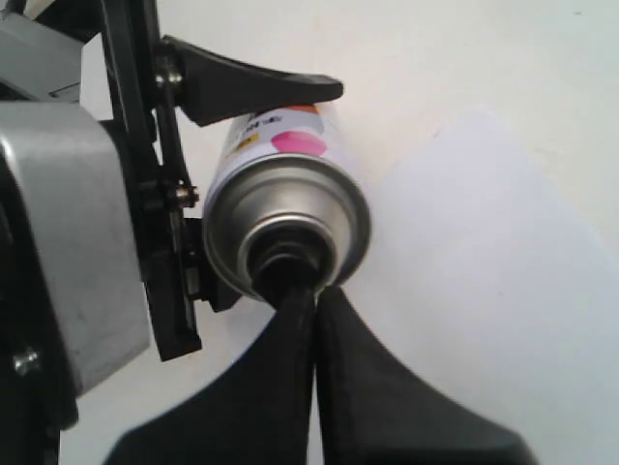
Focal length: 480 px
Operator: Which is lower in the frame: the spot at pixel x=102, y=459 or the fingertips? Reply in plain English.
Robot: The spot at pixel x=102, y=459 is lower in the frame.
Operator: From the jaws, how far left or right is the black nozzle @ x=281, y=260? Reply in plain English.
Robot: That's 0.4 inches left.
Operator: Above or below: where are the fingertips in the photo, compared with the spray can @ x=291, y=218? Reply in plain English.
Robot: The fingertips appear below the spray can @ x=291, y=218 in the photo.
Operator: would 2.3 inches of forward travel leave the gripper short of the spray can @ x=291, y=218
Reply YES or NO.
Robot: NO
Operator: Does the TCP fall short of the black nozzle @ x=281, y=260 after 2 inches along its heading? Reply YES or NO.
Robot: NO
